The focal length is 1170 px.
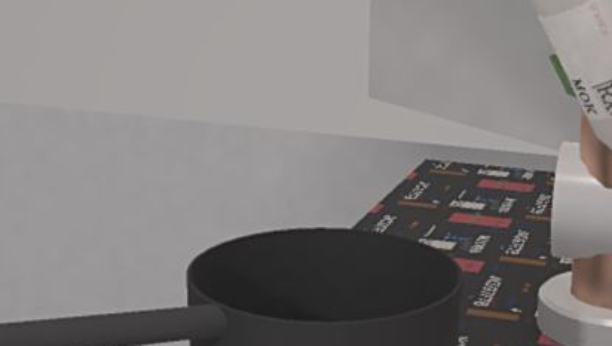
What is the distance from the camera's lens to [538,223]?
1344mm

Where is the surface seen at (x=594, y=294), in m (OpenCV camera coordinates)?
(0.249, 0.105, 1.001)

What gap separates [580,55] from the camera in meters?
0.683

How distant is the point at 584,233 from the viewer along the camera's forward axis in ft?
3.209

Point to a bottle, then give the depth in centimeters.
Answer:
(609, 67), 68.0 centimeters

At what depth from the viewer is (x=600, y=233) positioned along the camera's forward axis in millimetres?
973

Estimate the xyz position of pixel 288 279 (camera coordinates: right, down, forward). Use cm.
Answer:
(-1.4, 8.6, 95.4)

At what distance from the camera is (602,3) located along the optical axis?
0.671m

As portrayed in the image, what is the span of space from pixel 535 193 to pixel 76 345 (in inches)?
34.13

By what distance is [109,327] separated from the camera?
0.724m

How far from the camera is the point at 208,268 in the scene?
89.7cm

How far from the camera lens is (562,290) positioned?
1.041 metres
